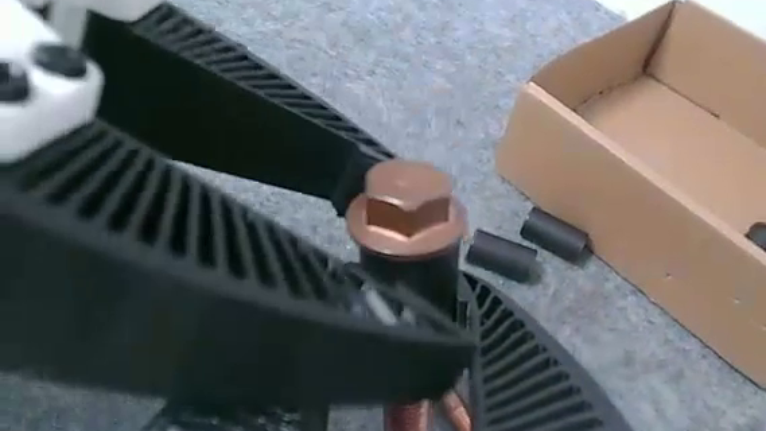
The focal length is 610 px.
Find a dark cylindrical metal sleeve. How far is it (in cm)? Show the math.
Location: (492, 252)
Edge pixels: (500, 274), (511, 241)
Span in pixels = √((511 - 500)² + (274 - 241)²) = 35 px
Physical span ≈ 1.8 cm
Depth = focal length · physical span / span in pixels = 610 · 1.8 / 35 = 31.4 cm
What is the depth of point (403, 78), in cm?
41.6
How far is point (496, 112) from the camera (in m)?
0.411
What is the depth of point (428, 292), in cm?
10.4
